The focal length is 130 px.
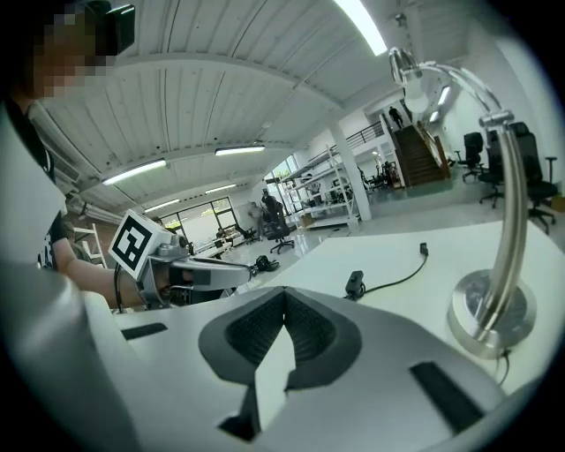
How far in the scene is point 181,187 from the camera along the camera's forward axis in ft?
11.895

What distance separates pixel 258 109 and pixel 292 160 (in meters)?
3.470

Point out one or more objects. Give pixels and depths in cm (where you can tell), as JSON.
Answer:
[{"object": "black inline switch", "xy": [355, 283], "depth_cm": 23.8}, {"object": "loose plug", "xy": [422, 249]}]

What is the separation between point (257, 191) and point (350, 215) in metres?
3.732

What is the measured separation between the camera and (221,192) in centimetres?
494.0

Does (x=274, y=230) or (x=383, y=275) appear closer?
(x=383, y=275)

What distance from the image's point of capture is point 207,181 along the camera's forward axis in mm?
4092

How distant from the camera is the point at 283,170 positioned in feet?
17.141

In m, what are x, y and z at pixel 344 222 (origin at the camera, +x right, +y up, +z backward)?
(1.430, 0.032, -2.923)

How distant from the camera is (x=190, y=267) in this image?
0.452 feet

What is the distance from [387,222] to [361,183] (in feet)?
3.575

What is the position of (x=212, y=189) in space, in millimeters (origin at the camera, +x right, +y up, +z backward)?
(-2595, 1253, -4502)

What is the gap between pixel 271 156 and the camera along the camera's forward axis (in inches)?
170.41

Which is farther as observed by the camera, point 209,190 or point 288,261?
point 209,190

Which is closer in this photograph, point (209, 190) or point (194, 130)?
point (194, 130)

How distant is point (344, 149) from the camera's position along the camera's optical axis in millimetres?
2800

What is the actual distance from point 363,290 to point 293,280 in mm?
229

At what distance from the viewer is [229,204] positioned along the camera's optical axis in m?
5.041
